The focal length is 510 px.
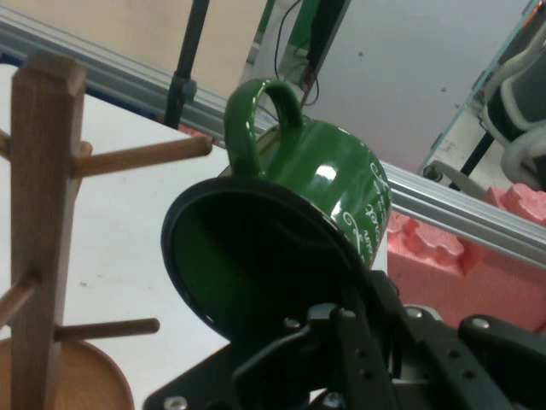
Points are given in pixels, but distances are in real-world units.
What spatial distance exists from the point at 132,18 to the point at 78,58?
0.129 metres

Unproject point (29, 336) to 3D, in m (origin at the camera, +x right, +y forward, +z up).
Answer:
(-0.125, 0.268, -0.068)

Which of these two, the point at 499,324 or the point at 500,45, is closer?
the point at 499,324

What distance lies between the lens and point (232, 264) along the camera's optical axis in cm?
22.1

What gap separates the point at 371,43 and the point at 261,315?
2.994 ft

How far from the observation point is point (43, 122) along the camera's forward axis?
0.613 ft

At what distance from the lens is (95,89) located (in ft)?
3.067

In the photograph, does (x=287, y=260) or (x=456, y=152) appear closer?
(x=287, y=260)

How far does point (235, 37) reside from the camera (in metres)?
0.948

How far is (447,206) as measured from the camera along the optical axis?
961 millimetres

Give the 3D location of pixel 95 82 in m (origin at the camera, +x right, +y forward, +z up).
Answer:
(-0.317, 0.925, 0.218)

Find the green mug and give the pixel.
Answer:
[299,231]

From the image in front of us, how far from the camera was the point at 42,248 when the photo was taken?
22.6 cm

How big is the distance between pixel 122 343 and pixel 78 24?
696 mm

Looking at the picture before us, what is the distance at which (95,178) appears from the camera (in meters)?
0.618

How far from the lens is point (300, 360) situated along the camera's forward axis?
13.8 centimetres

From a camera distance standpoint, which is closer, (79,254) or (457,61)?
(79,254)

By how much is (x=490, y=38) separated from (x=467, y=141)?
1.729 m
